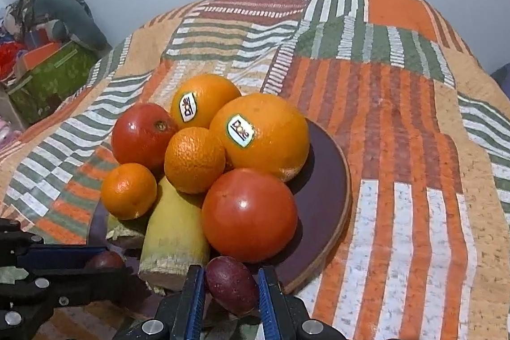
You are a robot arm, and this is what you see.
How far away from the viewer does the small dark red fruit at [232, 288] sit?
0.111 m.
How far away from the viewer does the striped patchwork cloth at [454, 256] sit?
0.116 m.
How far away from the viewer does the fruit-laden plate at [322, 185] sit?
0.164 m.
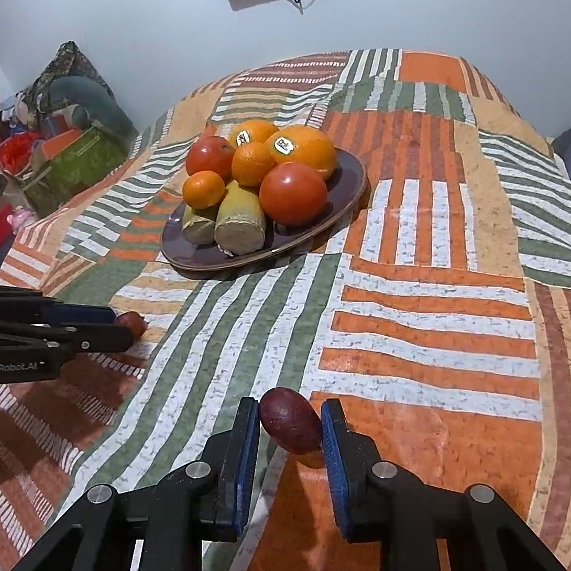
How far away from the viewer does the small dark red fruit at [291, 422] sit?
0.111 m.
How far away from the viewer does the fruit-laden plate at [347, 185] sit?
0.242 m.
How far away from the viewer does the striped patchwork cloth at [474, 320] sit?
0.157 m.
